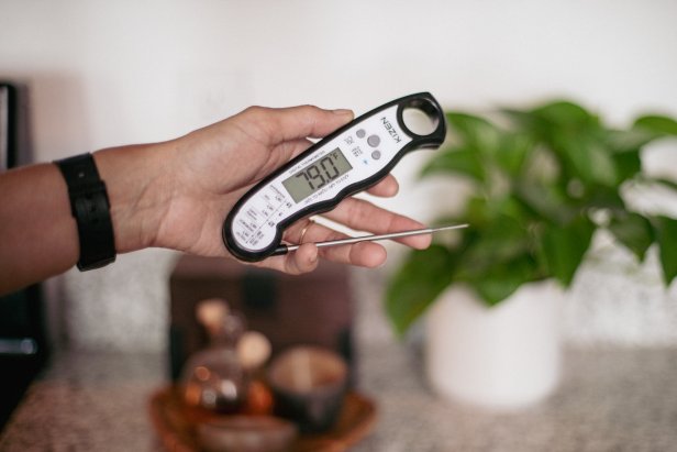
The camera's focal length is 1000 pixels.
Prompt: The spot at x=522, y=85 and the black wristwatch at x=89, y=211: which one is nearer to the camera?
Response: the black wristwatch at x=89, y=211

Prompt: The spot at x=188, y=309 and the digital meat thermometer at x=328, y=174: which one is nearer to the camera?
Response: the digital meat thermometer at x=328, y=174

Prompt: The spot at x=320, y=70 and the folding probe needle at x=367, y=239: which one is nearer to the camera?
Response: the folding probe needle at x=367, y=239

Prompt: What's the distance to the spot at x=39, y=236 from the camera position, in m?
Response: 0.565 m

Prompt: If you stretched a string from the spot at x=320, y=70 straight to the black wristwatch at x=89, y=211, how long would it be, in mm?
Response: 290 mm

